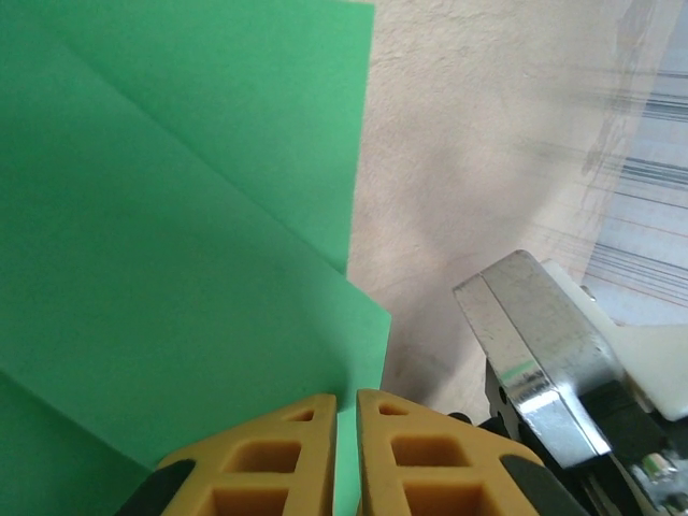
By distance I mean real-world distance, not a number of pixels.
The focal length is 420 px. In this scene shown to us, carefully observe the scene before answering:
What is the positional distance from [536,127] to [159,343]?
17.7cm

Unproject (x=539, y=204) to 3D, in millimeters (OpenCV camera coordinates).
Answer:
(109, -28, 229)

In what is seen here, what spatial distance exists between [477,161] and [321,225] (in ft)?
0.269

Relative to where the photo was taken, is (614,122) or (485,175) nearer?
(485,175)

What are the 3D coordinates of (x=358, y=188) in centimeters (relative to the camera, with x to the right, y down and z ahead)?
(0.4, -1.5, 9.5)

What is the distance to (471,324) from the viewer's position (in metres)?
0.106

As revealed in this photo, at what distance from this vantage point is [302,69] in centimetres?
6.7

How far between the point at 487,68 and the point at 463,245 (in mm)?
63

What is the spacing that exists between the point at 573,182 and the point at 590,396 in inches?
9.32

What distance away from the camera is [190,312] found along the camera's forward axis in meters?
0.064

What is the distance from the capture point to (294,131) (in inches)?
2.76

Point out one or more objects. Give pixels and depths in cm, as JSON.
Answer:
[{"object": "paper", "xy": [162, 270], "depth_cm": 5.8}]

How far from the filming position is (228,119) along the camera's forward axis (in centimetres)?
6.0

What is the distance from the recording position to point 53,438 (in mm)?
57

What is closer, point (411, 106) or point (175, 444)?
point (175, 444)

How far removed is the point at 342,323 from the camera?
96 millimetres

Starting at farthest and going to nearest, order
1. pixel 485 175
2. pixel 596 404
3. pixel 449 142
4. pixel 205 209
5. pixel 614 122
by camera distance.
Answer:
pixel 614 122 → pixel 485 175 → pixel 449 142 → pixel 596 404 → pixel 205 209

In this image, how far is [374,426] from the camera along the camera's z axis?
73 mm
